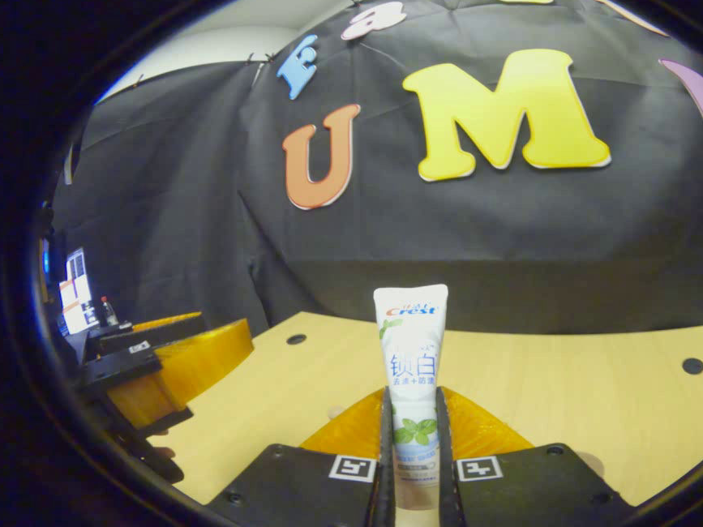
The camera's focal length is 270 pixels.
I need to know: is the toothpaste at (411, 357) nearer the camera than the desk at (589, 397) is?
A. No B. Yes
B
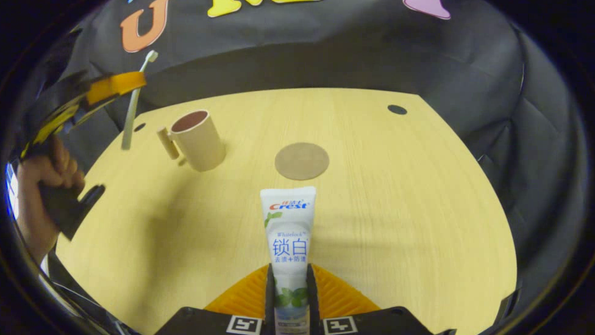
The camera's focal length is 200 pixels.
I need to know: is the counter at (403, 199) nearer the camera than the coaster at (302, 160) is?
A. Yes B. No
A
